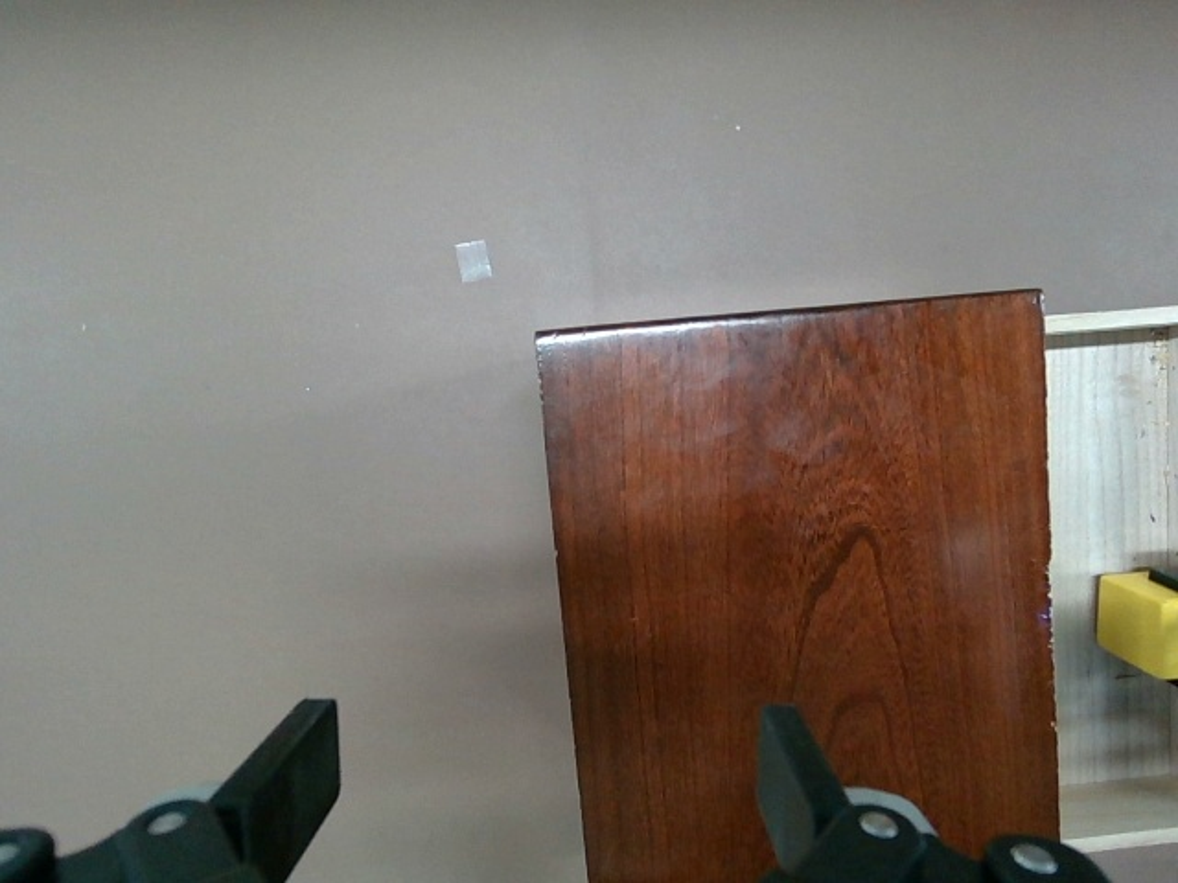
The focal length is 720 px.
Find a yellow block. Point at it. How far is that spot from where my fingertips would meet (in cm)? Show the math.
Where the fingertips would meet: at (549, 719), depth: about 16.4 cm
Yellow block: at (1134, 607), depth: about 43.6 cm
Forward = object depth - fingertip depth = 43.6 - 16.4 = 27.2 cm
Right of the fingertips: about 34.3 cm
Down from the fingertips: about 3.5 cm
Straight-line distance = sqrt(forward^2 + right^2 + down^2) = sqrt(27.2^2 + 34.3^2 + 3.5^2) = 43.9 cm
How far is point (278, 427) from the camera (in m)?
0.569
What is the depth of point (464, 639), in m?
0.585
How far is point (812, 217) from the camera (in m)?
0.557
